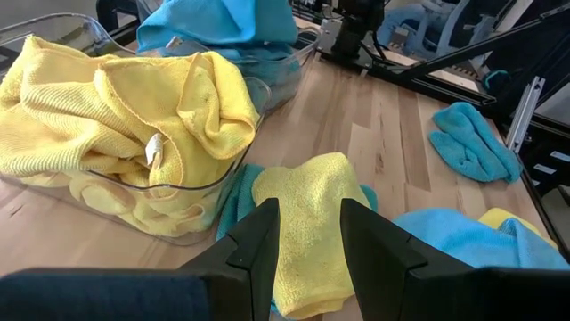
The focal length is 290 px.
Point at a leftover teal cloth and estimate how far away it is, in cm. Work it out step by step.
Position in the image: (468, 146)
Opposite edges: (439, 110), (498, 179)
Size in the image = √((498 - 439)² + (179 - 110)²) = 91 px
Actual size ≈ 16.0 cm
Depth = focal length × actual size / size in the image = 290 × 16.0 / 91 = 51.0 cm
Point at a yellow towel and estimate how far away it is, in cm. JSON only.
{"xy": [309, 187], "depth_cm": 28.6}
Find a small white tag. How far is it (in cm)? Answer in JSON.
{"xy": [153, 148], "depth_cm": 19.9}
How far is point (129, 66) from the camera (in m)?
0.208
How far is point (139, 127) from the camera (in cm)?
21.8
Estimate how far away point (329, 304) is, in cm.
25.6
